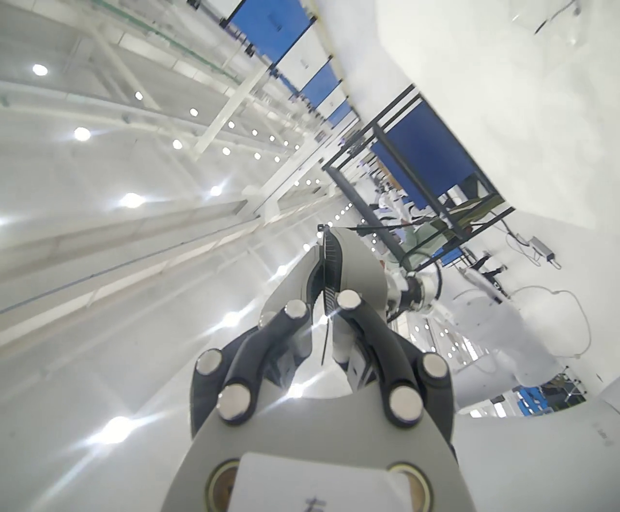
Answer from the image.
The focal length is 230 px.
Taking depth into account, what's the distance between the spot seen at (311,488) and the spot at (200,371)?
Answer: 4.5 centimeters
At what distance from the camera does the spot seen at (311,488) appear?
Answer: 4.4 centimeters
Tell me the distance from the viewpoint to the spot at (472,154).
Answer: 62.3 centimeters
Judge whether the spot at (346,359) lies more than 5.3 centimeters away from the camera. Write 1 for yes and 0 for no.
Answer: 1
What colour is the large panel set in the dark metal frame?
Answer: Dark blue
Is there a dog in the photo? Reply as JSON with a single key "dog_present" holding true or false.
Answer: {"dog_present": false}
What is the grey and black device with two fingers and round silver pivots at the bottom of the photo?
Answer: It is a robot gripper.
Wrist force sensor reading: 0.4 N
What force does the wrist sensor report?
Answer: The wrist force sensor reports 0.4 N.
